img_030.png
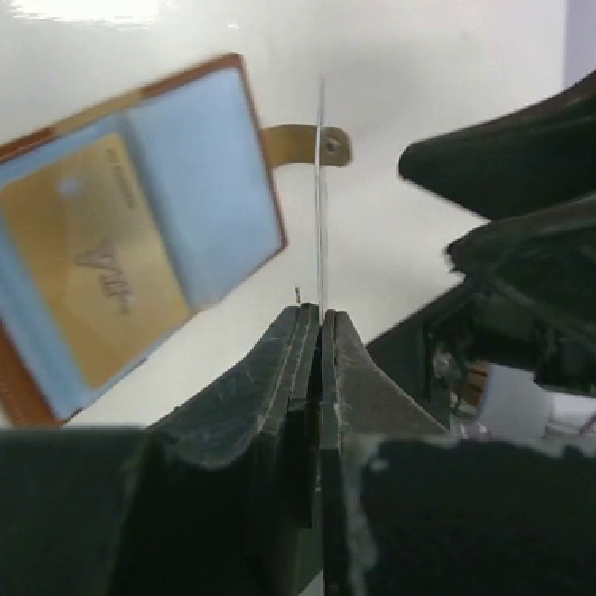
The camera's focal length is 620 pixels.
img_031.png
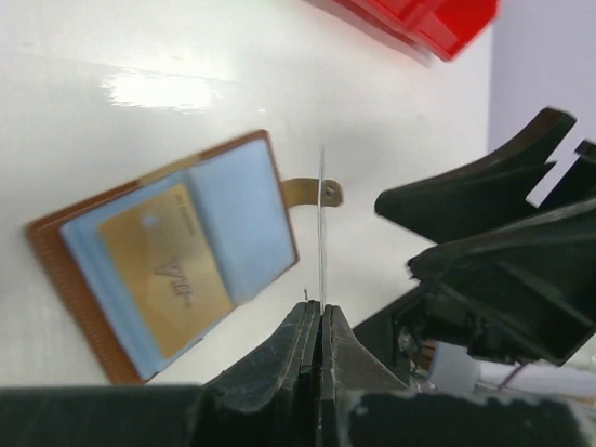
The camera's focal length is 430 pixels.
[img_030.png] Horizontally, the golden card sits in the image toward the left.
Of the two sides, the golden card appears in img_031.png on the left.
